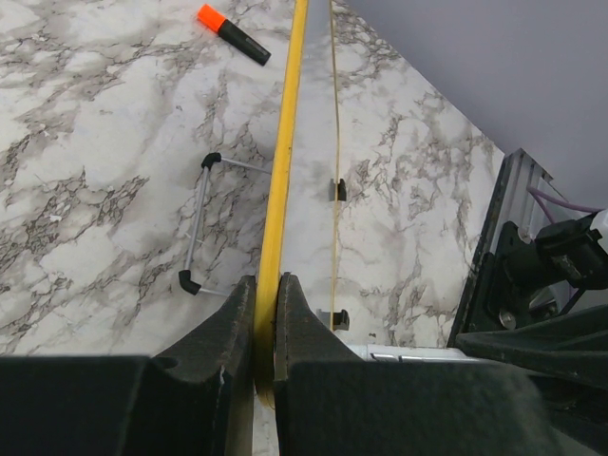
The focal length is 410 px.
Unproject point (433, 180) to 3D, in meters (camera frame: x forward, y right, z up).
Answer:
(0.636, 0.197, 0.073)

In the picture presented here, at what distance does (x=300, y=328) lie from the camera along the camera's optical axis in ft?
0.31

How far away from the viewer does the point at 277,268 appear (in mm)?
133

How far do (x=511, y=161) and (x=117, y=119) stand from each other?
69.1cm

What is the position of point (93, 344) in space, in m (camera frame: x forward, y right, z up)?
(0.311, -0.164, -0.090)

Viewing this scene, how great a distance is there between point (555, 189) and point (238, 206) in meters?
0.69

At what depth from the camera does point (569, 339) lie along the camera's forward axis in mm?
195

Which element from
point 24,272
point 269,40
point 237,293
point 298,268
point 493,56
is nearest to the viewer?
point 237,293

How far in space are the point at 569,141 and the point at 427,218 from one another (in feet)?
1.26

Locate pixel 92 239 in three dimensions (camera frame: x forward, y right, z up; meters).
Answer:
(0.345, -0.182, -0.010)

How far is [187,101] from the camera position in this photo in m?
0.46

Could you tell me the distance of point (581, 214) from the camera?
2.735ft

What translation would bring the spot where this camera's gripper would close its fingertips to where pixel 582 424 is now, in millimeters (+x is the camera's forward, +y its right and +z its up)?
(13, 121, -56)

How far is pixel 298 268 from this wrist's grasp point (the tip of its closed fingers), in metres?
0.29

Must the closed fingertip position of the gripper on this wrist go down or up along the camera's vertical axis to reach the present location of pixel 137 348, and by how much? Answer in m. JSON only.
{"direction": "down", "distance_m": 0.077}

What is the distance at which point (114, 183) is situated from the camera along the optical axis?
0.38 meters

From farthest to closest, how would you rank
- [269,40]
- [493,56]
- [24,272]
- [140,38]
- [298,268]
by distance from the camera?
[493,56] > [269,40] > [140,38] > [298,268] > [24,272]

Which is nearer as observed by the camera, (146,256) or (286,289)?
(286,289)

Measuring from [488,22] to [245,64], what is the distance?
0.44 m

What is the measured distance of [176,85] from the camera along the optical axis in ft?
1.53

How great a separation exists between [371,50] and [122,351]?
626mm

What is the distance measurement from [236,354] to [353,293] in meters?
0.39

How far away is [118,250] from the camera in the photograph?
35.1cm

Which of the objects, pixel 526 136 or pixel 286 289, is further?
pixel 526 136

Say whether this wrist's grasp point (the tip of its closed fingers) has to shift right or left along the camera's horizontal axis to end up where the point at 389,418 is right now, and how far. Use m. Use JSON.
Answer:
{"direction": "right", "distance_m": 0.020}

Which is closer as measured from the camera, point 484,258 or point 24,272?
point 24,272

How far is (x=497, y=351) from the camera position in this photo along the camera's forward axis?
18.5 centimetres
